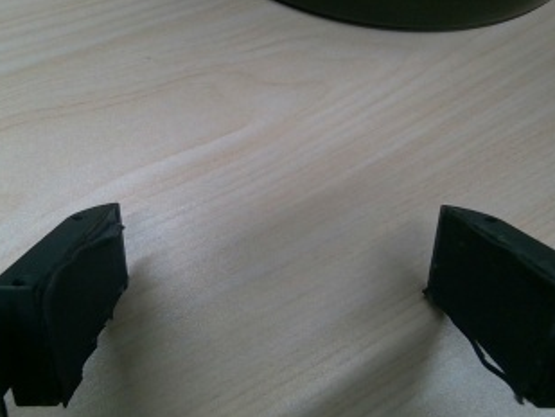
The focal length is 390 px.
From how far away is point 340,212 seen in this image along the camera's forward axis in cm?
12.0

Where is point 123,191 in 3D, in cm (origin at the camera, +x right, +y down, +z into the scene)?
(-4.7, -0.5, 11.6)

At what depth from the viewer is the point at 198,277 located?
107 millimetres

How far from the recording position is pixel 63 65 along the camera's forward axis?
13.7cm

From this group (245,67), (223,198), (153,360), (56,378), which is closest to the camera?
(56,378)

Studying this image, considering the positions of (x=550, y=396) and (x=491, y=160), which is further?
(x=491, y=160)

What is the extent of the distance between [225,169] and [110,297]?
0.056 m

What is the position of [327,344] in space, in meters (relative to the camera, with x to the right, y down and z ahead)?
(0.013, 0.035, 0.103)

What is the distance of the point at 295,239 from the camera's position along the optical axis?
0.115m

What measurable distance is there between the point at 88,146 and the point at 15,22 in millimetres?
71

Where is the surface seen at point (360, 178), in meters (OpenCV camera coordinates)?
(0.026, -0.009, 0.126)

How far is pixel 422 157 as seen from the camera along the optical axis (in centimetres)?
13.3

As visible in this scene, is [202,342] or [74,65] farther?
[74,65]

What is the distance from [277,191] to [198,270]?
34 mm

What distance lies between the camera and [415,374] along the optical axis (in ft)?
0.335

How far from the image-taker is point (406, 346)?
4.14 inches

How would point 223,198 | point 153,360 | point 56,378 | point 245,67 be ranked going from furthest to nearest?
1. point 245,67
2. point 223,198
3. point 153,360
4. point 56,378

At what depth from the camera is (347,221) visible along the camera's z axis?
0.119 meters

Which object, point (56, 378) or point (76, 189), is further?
point (76, 189)

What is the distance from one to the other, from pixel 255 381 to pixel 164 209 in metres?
0.055

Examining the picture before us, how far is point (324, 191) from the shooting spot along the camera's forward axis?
12.3cm

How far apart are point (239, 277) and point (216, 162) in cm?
3.9

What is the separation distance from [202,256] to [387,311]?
5.3 centimetres
